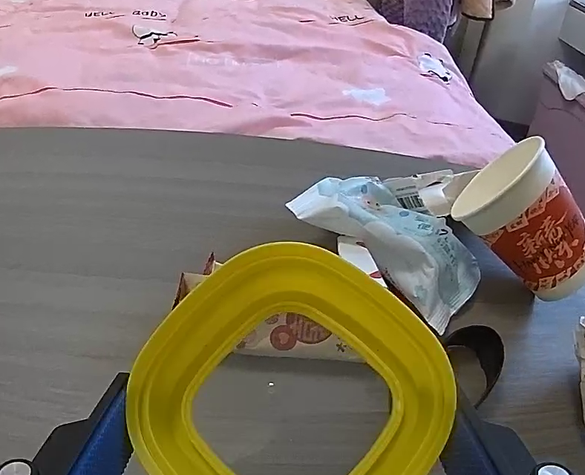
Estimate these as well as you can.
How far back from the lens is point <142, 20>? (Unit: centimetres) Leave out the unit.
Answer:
85.6
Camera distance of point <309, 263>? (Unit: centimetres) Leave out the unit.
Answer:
11.2
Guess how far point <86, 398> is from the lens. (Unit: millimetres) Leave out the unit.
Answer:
171
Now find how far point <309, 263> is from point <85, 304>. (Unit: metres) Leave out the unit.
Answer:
0.145
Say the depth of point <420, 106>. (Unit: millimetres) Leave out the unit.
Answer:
684
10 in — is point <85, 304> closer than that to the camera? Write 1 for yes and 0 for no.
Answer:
1
